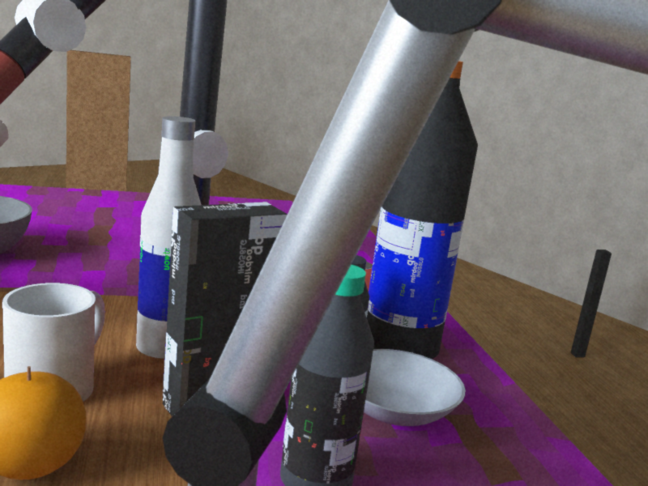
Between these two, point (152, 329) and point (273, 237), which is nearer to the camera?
point (273, 237)

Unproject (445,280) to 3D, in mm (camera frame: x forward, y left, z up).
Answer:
(724, -126, -39)

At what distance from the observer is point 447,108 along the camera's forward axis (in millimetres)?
677

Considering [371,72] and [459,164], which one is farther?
[459,164]

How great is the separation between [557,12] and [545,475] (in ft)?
1.361

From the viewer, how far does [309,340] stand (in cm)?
37.1

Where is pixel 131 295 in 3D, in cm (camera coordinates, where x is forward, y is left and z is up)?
(82.1, 22.7, -6.2)

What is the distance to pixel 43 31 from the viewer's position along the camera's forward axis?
0.741 metres

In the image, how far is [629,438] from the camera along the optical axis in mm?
1963

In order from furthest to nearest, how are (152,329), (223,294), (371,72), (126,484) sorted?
(152,329) → (223,294) → (126,484) → (371,72)

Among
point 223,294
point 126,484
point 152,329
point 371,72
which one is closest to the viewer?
point 371,72

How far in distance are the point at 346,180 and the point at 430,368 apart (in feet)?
1.296

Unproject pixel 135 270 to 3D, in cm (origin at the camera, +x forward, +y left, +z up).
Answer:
(89.8, 24.3, -3.5)

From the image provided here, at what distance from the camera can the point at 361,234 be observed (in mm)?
344

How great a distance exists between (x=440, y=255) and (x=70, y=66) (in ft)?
7.724

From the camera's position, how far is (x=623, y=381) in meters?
2.308

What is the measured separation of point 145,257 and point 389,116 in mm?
406

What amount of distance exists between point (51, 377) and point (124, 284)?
1.176ft

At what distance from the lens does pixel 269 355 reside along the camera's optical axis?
0.363 m

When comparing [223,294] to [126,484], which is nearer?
[126,484]

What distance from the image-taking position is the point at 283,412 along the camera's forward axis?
0.419 m

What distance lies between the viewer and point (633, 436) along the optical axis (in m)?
1.978

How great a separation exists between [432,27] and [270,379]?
0.196 m
